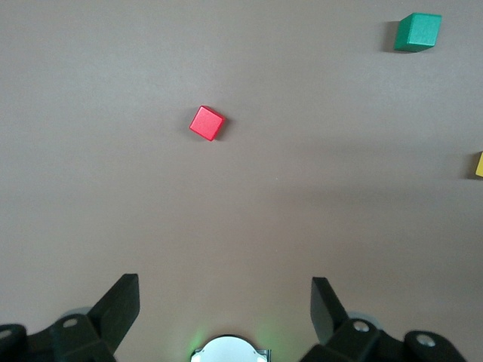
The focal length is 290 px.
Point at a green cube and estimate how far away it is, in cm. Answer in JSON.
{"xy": [418, 29], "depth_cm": 49.5}
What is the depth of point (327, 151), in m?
0.598
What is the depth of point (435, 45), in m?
0.544
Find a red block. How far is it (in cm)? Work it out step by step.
Position in the image: (207, 124)
Edges: (200, 135), (214, 111)
Apparent size = sqrt((214 - 200)**2 + (135 - 111)**2) = 28 px
Real size ~ 5.1 cm
Distance = focal length * real size / apparent size = 290 * 5.1 / 28 = 52.8 cm
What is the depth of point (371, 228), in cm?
63.5
